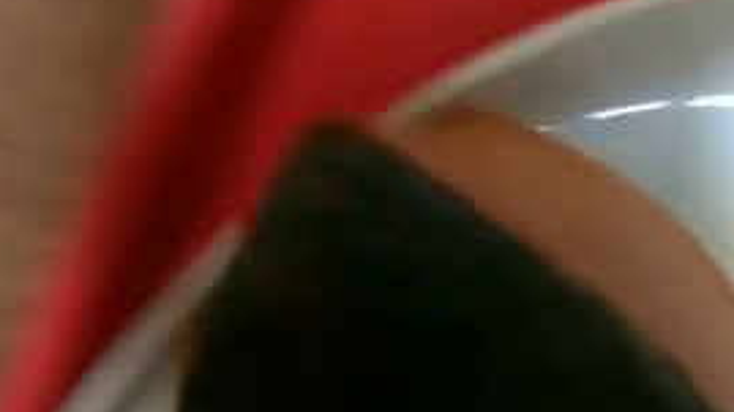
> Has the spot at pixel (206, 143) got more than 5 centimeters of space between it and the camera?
yes
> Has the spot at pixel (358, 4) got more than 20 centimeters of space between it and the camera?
no
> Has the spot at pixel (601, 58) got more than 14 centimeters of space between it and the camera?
no
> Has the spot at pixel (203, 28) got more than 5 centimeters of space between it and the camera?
yes
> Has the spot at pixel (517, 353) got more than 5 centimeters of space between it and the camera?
yes
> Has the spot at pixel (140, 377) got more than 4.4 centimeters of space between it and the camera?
yes
